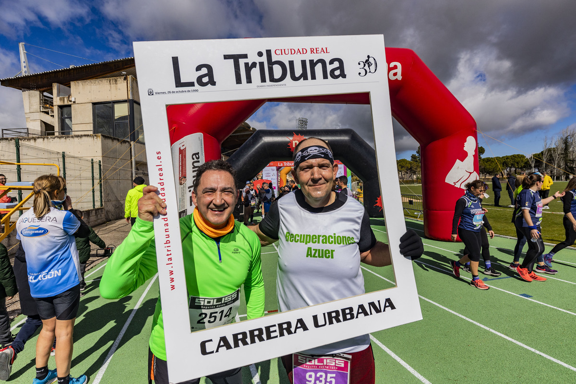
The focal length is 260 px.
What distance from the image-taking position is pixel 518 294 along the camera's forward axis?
427 centimetres

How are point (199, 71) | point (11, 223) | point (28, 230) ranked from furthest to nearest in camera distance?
point (11, 223)
point (28, 230)
point (199, 71)

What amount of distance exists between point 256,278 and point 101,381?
2.30 metres

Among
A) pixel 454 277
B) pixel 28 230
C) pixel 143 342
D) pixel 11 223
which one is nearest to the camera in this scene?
pixel 28 230

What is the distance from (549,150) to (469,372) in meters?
71.1

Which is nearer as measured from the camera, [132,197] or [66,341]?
[66,341]

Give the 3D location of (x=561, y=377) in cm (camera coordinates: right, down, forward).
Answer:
(256, 173, 243)

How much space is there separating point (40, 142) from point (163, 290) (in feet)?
56.0

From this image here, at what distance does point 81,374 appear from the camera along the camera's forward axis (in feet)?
8.64

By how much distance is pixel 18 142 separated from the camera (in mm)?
6895

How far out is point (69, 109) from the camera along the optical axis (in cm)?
1664

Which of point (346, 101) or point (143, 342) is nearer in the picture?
point (346, 101)

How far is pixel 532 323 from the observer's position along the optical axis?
338 centimetres

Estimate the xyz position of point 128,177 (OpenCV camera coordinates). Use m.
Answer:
(-8.26, -0.73, 13.48)

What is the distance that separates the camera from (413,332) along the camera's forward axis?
3.20 metres

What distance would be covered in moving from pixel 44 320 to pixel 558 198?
32.3 meters

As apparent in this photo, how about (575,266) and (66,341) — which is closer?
(66,341)

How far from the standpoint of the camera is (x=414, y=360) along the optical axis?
271cm

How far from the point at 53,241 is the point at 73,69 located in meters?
22.0

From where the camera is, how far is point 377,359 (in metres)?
2.74

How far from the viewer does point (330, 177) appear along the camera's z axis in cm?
147

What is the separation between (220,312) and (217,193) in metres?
0.65

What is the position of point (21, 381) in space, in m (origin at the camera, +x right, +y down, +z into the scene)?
(-2.63, 1.87, 2.57)
